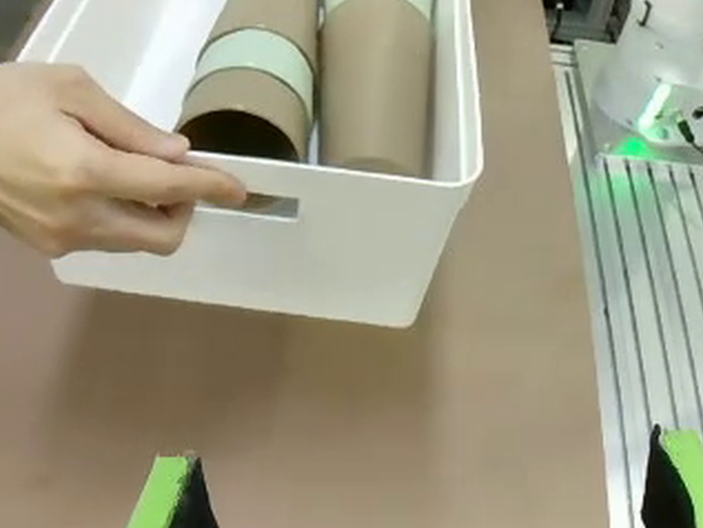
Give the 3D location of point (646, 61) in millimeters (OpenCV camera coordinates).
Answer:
(375, -254, 952)

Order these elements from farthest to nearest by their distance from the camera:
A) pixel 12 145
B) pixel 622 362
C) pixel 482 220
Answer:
1. pixel 622 362
2. pixel 482 220
3. pixel 12 145

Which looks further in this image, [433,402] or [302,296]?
[433,402]

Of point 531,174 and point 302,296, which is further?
point 531,174

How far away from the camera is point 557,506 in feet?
1.835

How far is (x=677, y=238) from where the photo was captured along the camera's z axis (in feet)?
2.999

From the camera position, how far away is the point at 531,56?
87.4cm

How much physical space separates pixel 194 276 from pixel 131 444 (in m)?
0.170

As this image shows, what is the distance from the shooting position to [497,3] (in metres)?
0.936

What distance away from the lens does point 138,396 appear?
588 millimetres

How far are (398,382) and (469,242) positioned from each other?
0.156 metres

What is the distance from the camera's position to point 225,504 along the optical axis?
1.780ft

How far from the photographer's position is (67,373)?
1.944ft

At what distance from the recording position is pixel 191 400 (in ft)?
1.935

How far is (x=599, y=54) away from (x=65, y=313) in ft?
2.705

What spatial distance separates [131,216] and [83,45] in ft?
0.613

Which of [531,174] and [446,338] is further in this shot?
[531,174]

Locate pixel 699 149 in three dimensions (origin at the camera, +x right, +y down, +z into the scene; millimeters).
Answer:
(464, -148, 998)

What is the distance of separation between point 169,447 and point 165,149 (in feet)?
0.926

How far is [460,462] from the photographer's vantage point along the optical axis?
0.577 meters

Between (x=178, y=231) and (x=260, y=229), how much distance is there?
2.75 inches

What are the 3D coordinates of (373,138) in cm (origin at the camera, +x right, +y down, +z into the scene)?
(1.3, -7.4, 47.4)

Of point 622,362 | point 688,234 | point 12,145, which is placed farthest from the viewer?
point 688,234
